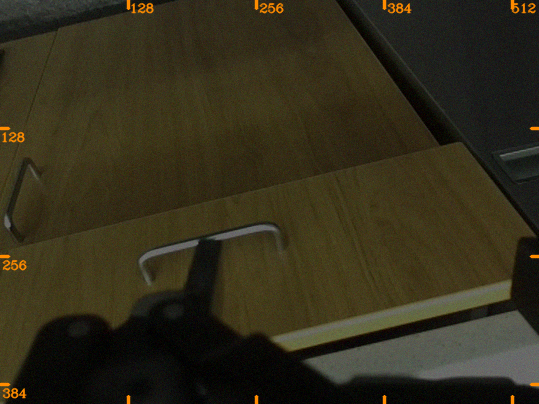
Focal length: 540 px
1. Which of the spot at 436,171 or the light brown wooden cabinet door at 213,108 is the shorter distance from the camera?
spot at 436,171
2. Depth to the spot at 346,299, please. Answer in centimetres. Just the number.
35
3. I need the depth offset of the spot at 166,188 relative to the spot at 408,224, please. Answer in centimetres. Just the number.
13
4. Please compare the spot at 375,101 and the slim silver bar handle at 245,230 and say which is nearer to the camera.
slim silver bar handle at 245,230
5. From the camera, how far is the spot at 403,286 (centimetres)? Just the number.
35
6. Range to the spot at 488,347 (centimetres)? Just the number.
35
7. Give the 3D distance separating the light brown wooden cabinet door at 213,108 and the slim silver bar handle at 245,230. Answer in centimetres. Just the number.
27
